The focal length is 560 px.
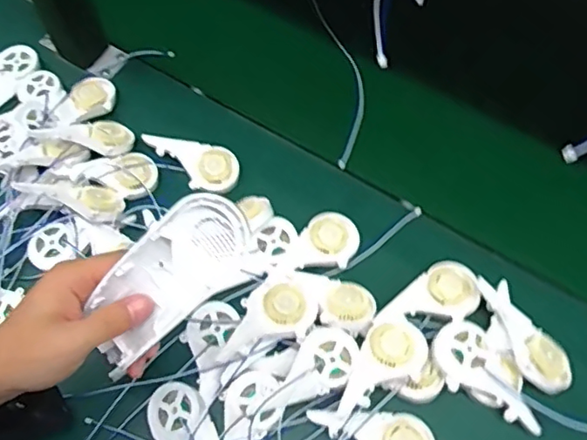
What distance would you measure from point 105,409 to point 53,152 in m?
0.24

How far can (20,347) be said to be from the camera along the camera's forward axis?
12.91 inches

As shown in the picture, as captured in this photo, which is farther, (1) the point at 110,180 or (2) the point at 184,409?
(1) the point at 110,180

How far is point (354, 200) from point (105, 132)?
245mm

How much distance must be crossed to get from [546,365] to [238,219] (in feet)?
0.91

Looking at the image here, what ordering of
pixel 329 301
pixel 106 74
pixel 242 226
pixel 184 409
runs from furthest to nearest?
pixel 106 74 → pixel 329 301 → pixel 184 409 → pixel 242 226

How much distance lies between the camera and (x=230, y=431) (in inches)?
16.66

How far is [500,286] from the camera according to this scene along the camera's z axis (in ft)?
1.56

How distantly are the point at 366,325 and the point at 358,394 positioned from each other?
0.06 metres

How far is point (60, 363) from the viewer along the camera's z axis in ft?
1.09

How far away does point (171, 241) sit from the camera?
336 mm

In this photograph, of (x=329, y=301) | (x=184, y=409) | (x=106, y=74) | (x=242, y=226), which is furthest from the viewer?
(x=106, y=74)

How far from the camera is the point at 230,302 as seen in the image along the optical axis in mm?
474

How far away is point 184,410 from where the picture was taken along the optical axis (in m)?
0.42

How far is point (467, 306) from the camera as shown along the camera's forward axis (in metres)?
0.47

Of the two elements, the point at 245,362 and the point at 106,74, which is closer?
the point at 245,362

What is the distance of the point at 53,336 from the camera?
12.97 inches

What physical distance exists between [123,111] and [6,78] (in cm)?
12.9

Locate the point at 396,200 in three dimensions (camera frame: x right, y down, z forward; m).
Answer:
(0.096, -0.018, 0.541)

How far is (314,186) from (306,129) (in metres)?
0.42

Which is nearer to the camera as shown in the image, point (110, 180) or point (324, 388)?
point (324, 388)

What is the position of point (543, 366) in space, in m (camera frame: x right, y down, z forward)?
(0.187, 0.110, 0.442)

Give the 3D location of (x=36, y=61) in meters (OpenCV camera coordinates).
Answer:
(-0.272, -0.168, 0.573)
